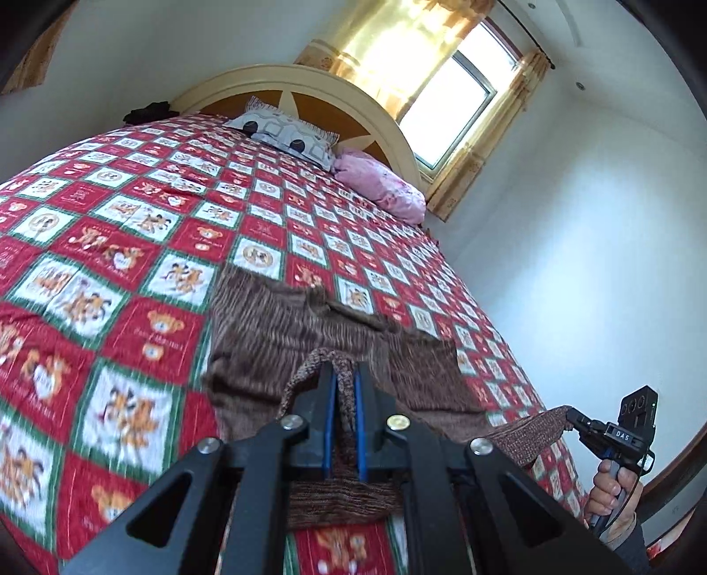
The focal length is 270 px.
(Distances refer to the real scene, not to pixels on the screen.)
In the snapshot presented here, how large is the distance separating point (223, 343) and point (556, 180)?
7.960ft

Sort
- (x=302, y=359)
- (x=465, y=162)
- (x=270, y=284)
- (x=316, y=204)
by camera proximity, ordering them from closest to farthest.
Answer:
(x=302, y=359)
(x=270, y=284)
(x=316, y=204)
(x=465, y=162)

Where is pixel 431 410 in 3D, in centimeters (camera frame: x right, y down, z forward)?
(12.4, 15.8, 35.4)

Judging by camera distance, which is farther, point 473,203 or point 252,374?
point 473,203

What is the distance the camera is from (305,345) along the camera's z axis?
0.312 metres

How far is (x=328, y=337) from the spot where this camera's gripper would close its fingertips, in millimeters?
218

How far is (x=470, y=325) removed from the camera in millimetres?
769

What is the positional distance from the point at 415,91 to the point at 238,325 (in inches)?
72.08

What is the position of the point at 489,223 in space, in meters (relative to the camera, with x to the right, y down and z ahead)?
(1.269, -0.683, 2.064)

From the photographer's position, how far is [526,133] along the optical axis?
156.5cm

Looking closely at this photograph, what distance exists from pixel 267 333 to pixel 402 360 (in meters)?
0.223

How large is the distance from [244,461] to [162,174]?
60.5cm

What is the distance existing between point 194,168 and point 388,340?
602 millimetres

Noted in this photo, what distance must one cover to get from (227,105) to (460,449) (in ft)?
5.837

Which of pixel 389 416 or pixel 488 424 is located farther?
pixel 488 424

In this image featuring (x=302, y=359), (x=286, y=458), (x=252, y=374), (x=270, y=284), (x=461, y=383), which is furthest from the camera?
(x=461, y=383)

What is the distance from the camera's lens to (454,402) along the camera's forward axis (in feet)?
1.273

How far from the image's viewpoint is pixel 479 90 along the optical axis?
1.400 m

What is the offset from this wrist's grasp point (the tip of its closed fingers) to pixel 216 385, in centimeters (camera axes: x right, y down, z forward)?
(-11.2, 3.8, 7.9)

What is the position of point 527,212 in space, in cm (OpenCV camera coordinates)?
(147.3, -71.6, 174.2)

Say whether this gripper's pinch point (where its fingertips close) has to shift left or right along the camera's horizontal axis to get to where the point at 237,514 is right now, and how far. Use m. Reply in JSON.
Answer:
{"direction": "left", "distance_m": 0.022}

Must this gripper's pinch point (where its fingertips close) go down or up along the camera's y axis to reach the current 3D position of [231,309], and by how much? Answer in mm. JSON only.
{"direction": "up", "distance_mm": 26}

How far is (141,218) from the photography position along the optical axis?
0.307 m

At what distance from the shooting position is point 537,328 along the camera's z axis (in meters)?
1.478

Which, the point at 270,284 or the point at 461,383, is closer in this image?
the point at 270,284

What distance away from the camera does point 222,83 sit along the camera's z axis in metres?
1.068

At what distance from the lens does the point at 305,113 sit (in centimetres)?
131.2
